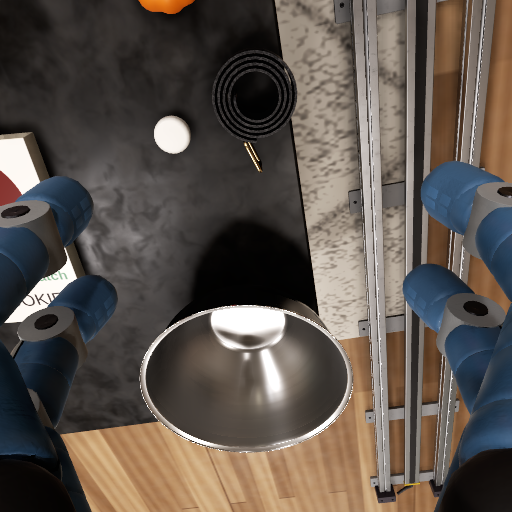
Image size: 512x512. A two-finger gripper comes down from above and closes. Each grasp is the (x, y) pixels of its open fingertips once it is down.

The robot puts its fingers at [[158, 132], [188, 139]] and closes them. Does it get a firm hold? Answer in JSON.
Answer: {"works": false, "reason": "too_narrow"}

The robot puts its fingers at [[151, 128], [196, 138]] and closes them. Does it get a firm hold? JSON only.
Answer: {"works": true}

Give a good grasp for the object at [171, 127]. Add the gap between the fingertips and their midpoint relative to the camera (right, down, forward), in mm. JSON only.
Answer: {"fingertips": [[149, 116], [197, 149]], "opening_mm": 62, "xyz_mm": [-92, -137, 451]}

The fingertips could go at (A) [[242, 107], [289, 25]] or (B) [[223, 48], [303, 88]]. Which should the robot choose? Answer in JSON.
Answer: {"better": "B", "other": "finger_hits_object"}

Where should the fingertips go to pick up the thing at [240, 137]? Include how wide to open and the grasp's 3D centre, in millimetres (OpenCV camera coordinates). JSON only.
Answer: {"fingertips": [[207, 89], [280, 132]], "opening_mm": 90, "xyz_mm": [-12, -156, 434]}

